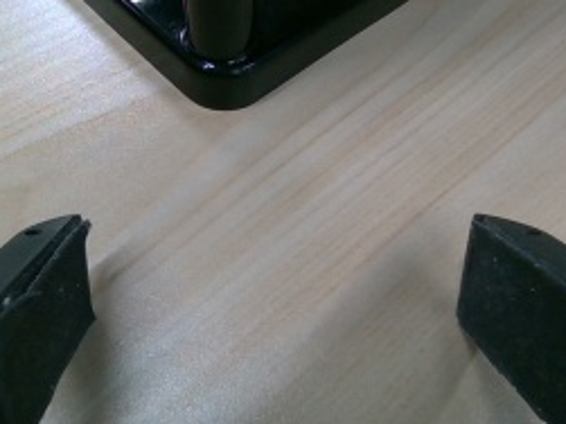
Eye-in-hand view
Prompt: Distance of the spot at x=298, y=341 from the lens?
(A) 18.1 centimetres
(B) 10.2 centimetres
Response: (B) 10.2 centimetres

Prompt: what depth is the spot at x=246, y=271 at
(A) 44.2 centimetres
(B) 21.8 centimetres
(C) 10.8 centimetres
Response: (C) 10.8 centimetres

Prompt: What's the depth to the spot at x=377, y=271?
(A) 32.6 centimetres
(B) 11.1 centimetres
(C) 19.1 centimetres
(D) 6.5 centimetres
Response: (B) 11.1 centimetres

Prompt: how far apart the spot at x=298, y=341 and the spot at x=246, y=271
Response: 1.9 centimetres

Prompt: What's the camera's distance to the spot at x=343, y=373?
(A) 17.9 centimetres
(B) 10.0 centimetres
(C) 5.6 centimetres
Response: (B) 10.0 centimetres

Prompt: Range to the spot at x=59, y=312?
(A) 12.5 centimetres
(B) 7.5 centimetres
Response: (B) 7.5 centimetres

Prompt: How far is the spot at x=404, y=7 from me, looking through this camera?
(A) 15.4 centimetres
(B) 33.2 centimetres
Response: (A) 15.4 centimetres

